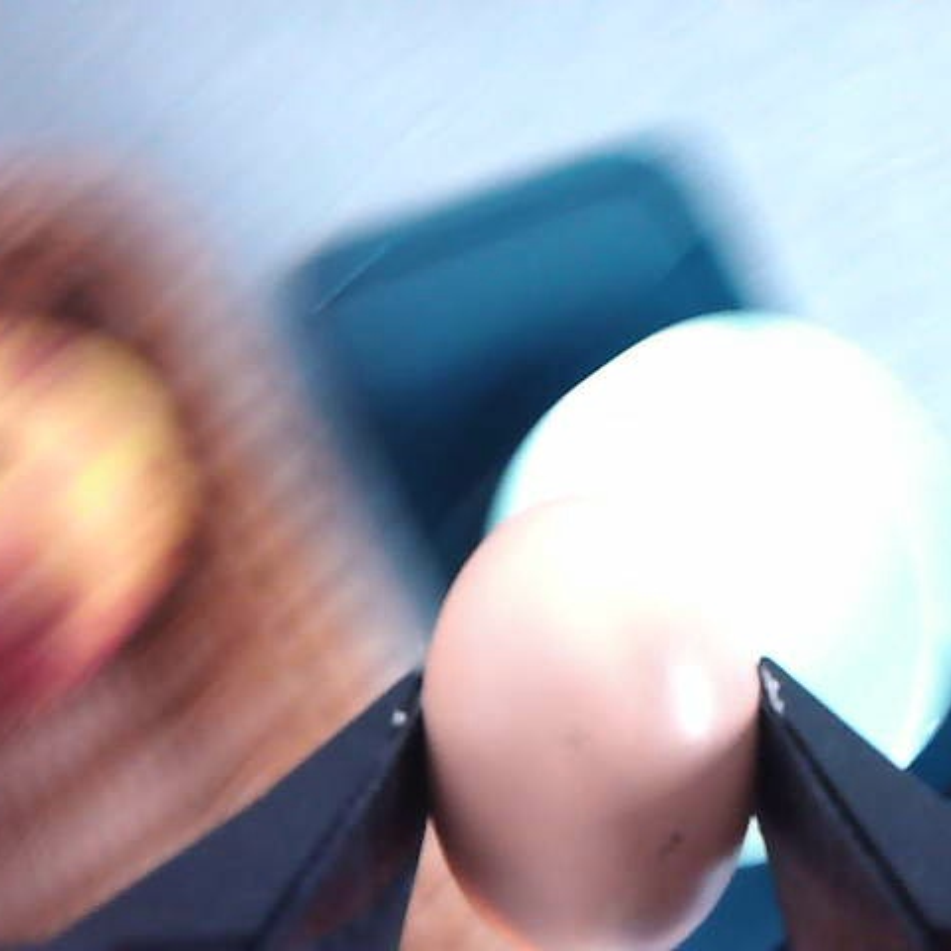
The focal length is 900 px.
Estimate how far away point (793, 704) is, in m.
0.111
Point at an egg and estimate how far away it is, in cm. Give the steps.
Location: (589, 674)
Edges: (426, 724), (753, 724)
Apparent span = 753 − 426 = 327 px
True span ≈ 3.9 cm
Depth = focal length × true span / apparent span = 900 × 3.9 / 327 = 10.7 cm
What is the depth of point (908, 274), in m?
0.387
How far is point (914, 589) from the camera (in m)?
0.288
